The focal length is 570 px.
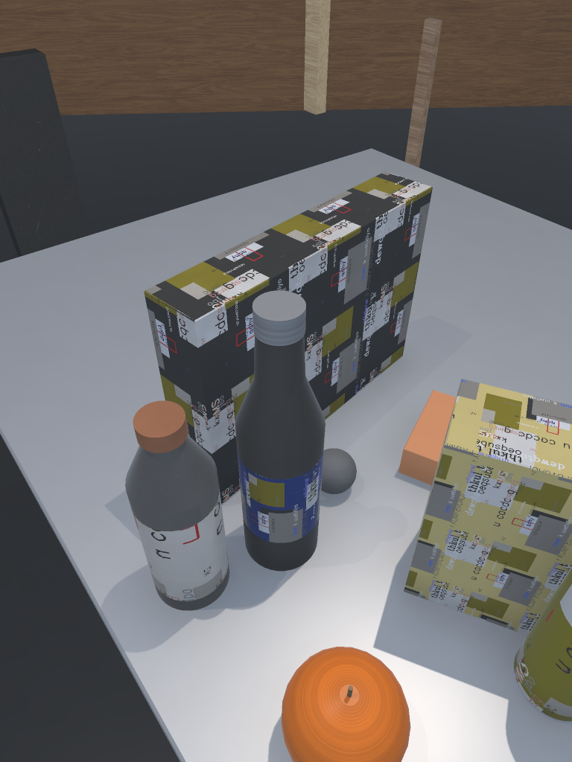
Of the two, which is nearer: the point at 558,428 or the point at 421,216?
the point at 558,428

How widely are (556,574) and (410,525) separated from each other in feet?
0.456

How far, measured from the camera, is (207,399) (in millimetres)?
408

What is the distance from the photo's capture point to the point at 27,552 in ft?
3.934

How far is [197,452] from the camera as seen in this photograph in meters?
0.350

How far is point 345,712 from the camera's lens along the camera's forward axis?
0.309 metres

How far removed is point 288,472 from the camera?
36.7 cm

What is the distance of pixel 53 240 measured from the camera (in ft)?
4.578

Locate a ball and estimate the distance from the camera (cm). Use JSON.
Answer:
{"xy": [337, 471], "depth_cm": 47.7}

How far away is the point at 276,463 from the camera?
1.181 feet

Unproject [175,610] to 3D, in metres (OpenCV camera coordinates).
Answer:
(-0.082, 0.171, 0.423)

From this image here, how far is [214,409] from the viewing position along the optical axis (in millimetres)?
419

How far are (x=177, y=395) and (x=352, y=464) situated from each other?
161 mm

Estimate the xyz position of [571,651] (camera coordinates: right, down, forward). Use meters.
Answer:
(0.160, 0.152, 0.319)

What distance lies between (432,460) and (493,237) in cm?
50.0

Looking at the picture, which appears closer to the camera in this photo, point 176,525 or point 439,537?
point 176,525

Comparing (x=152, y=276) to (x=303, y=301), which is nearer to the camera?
(x=303, y=301)

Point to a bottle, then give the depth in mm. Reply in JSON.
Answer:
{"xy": [280, 439], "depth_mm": 351}

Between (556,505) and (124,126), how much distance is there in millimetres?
3420
